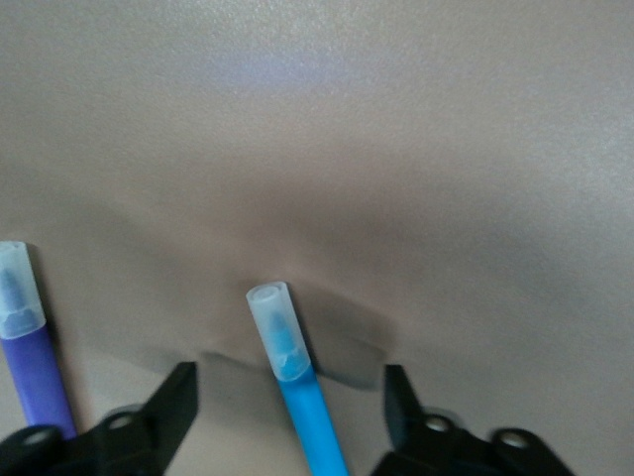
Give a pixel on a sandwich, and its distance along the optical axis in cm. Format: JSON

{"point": null, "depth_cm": null}

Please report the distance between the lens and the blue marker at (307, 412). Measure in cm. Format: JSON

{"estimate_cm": 15.1}

